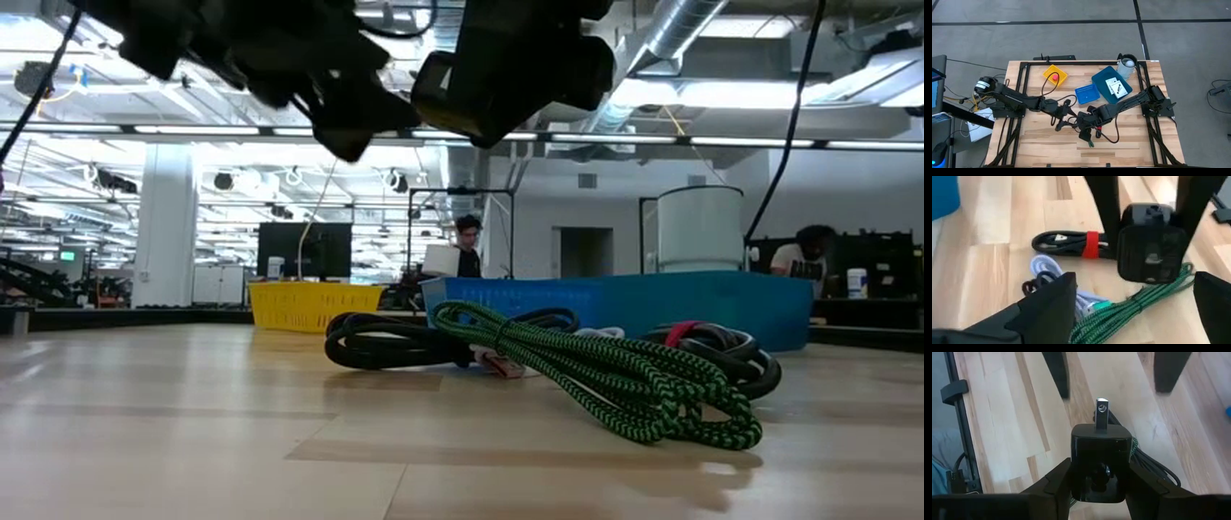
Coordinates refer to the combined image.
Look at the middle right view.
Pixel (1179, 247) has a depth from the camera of 12.0 cm.
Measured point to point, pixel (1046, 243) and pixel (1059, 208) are 8.0 cm apart.
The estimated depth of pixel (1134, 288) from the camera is 28.7 cm.
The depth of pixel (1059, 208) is 37.0 cm.
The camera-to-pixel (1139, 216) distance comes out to 12.8 cm.
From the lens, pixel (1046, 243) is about 31.2 cm away.
